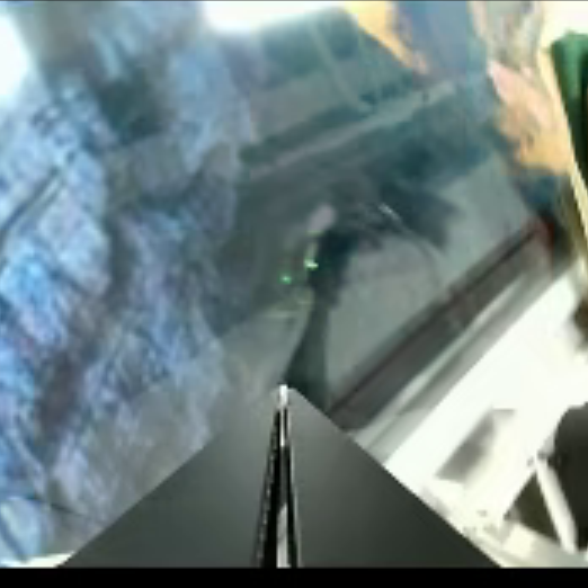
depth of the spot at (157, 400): 46.8 cm.
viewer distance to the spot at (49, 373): 42.0 cm.
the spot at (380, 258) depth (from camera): 62.2 cm.
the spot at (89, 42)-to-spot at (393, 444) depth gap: 16.7 cm.
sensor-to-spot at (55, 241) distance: 42.7 cm.
